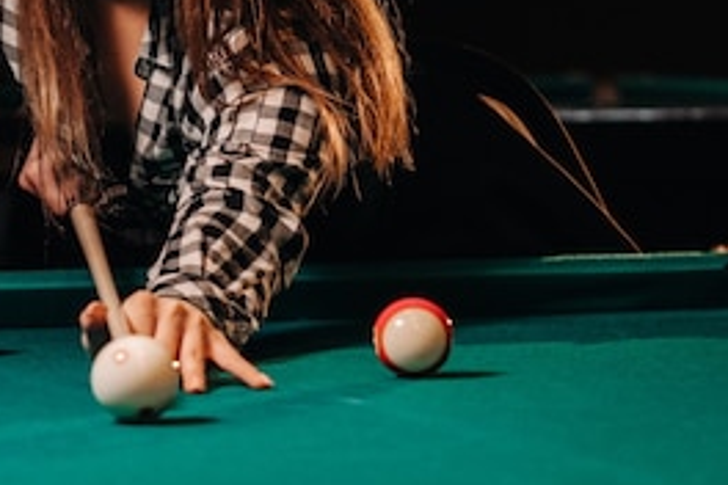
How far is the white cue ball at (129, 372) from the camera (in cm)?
247.1
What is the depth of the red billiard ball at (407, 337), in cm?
276.0
